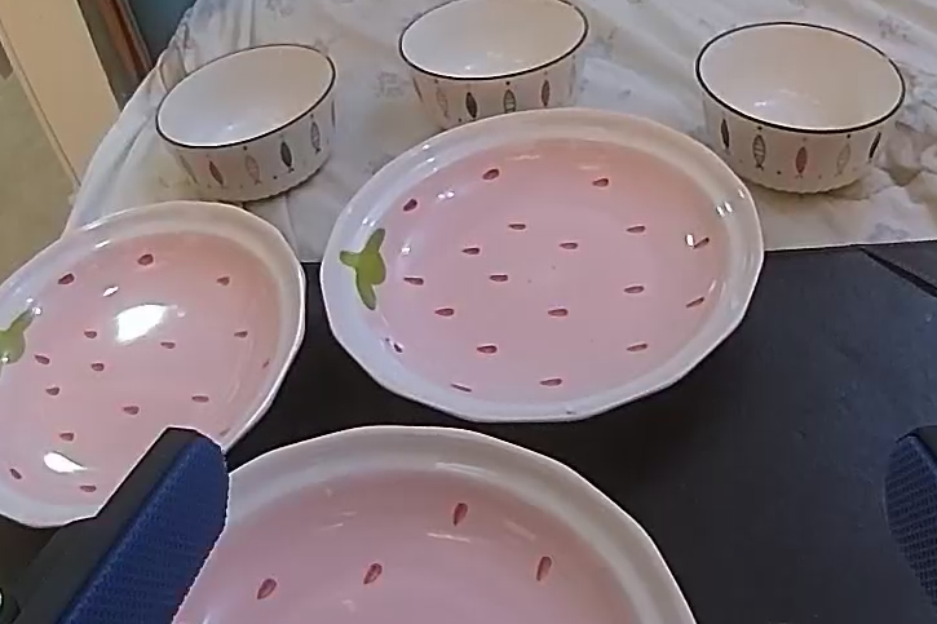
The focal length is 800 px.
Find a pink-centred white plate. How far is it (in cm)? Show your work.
Position in the image: (535, 265)
Opposite edges: (327, 309), (758, 223)
Size in pixels = √((758 - 327)² + (309 - 223)²) = 439 px
True size ≈ 19.3 cm
Distance from the camera = focal length · true size / size in pixels = 800 · 19.3 / 439 = 35.2 cm
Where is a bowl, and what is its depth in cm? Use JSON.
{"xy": [800, 102], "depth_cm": 44.5}
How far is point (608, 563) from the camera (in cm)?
23.9
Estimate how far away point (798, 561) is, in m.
0.255
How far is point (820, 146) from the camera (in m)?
0.374
